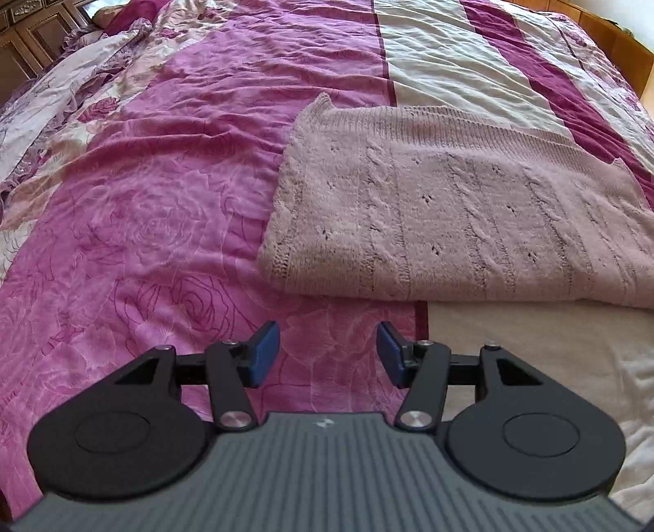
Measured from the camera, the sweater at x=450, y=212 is 21 cm away.
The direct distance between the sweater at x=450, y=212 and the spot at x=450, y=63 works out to 39 cm.
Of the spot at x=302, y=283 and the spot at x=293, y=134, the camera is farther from the spot at x=293, y=134.
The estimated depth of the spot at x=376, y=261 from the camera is 18 cm.
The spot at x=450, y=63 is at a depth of 42 cm.
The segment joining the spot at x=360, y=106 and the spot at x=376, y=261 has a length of 24 cm.
